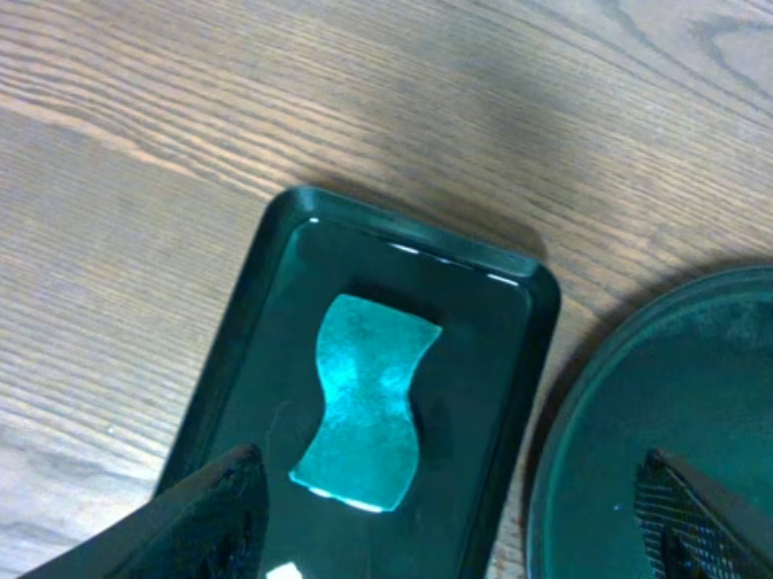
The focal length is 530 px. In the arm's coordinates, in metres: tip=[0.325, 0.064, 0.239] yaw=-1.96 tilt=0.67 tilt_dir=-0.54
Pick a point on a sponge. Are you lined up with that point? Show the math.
Sponge: pixel (361, 401)
Spot straight below the gripper: (406, 419)
Error right in the image ~ -0.026 m
Error up in the image ~ 0.011 m
Image right, in the arm's axes = (cos(yaw), sin(yaw)) = (cos(-1.96), sin(-1.96)) = (-0.379, -0.925)
Image up, in the arm's axes = (-sin(yaw), cos(yaw)) = (0.925, -0.379)
Move = error right * image right + error up * image up = -0.026 * (-0.379, -0.925) + 0.011 * (0.925, -0.379) = (0.020, 0.020) m
New position = tip + move = (0.325, 0.064) + (0.020, 0.020) = (0.345, 0.084) m
Distance to move = sqrt(0.020**2 + 0.020**2) = 0.028 m
Lined up (within 0.02 m)? 0.028 >= 0.02, so no
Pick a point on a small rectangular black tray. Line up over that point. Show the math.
Small rectangular black tray: pixel (498, 314)
Spot straight below the gripper: (406, 419)
Error right in the image ~ 0.060 m
Error up in the image ~ 0.069 m
Image right, in the arm's axes = (cos(yaw), sin(yaw)) = (cos(-1.96), sin(-1.96)) = (-0.379, -0.925)
Image up, in the arm's axes = (-sin(yaw), cos(yaw)) = (0.925, -0.379)
Move = error right * image right + error up * image up = 0.060 * (-0.379, -0.925) + 0.069 * (0.925, -0.379) = (0.041, -0.082) m
New position = tip + move = (0.325, 0.064) + (0.041, -0.082) = (0.366, -0.018) m
Distance to move = sqrt(0.041**2 + (-0.082)**2) = 0.092 m
Lined up before the move (within 0.02 m)? 0.092 >= 0.02, so no
